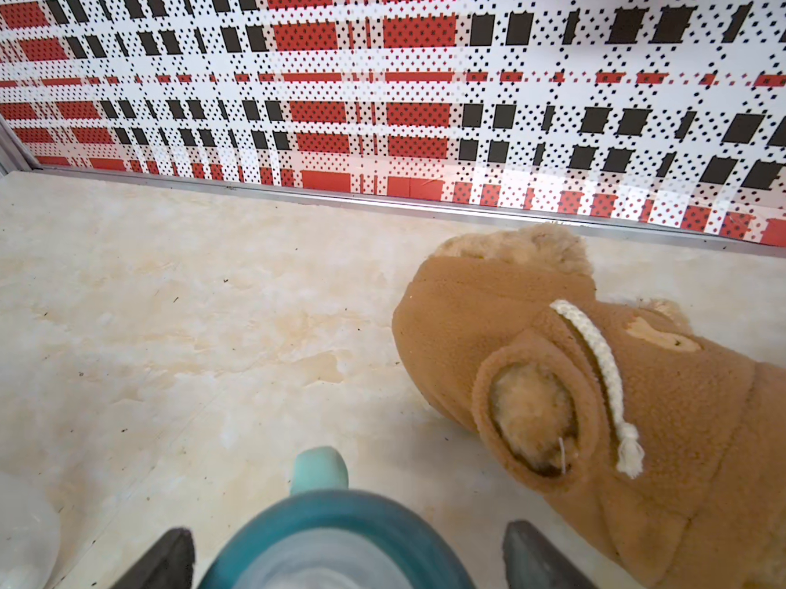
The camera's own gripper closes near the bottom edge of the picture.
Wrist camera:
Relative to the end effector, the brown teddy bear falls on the right.
